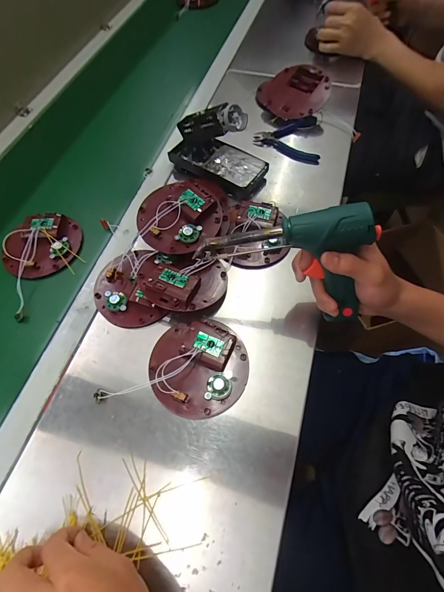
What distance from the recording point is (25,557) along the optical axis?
0.879 ft

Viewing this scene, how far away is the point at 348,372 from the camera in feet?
1.675

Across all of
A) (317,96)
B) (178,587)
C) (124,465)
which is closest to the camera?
(178,587)

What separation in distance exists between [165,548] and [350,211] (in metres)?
0.380

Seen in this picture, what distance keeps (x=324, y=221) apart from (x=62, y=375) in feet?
1.182

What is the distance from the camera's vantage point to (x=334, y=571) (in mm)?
407

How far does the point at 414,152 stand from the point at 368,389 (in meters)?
0.658

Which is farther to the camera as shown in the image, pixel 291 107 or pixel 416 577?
pixel 291 107

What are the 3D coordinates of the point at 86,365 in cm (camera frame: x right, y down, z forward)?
(-17.4, 8.9, 39.4)

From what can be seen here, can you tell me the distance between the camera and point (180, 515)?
0.318 meters

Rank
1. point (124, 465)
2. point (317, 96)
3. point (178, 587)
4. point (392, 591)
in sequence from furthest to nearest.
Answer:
point (317, 96), point (392, 591), point (124, 465), point (178, 587)

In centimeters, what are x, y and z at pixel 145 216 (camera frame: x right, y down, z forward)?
(-11.2, -11.8, 45.6)

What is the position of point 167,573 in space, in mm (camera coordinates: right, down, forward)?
(-52, 268, 297)

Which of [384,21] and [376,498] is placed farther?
[384,21]

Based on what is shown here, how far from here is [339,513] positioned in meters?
0.438

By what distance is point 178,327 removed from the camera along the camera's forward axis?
16.00 inches

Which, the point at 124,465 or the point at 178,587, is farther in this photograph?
the point at 124,465

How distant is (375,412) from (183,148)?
0.539 m

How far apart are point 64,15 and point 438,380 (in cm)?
129.0

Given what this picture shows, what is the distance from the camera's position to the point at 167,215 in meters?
0.447

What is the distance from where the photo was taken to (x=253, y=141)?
604 millimetres

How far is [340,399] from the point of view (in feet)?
1.575

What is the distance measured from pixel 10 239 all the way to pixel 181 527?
456mm
